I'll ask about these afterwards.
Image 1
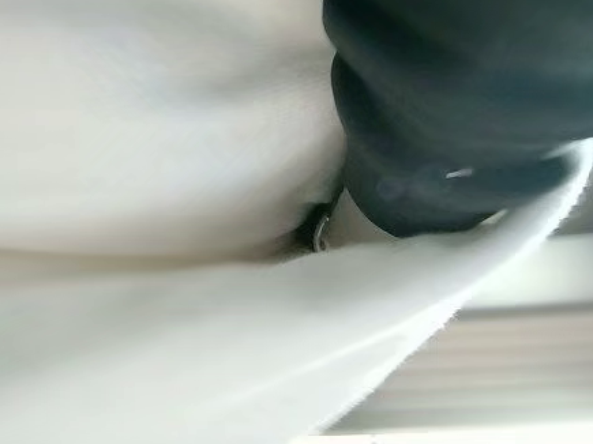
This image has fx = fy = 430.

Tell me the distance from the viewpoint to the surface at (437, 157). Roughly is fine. 0.07 metres
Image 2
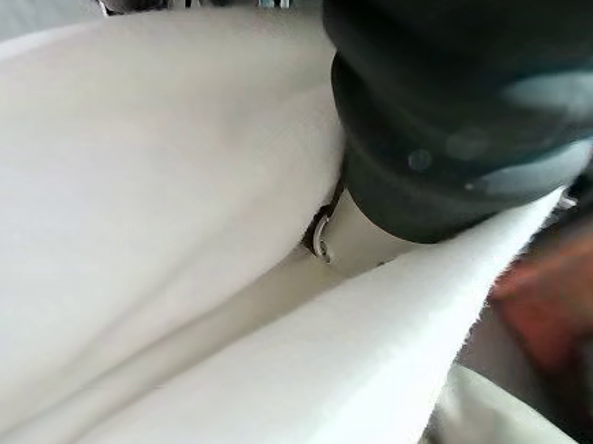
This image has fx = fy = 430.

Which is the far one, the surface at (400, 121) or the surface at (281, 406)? the surface at (281, 406)
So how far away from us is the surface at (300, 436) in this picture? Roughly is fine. 0.09 metres
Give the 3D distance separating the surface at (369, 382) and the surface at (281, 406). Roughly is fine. 0.02 metres
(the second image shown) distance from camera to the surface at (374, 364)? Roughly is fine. 0.09 metres
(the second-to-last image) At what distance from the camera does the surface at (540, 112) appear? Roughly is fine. 0.05 metres
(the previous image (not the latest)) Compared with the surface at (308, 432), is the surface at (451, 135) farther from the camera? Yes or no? no
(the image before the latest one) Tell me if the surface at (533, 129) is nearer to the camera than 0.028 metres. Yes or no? no
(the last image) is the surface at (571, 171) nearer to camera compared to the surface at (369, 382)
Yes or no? yes
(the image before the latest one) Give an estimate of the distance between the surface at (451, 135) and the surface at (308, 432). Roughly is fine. 0.07 metres
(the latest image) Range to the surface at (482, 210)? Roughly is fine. 0.08 metres
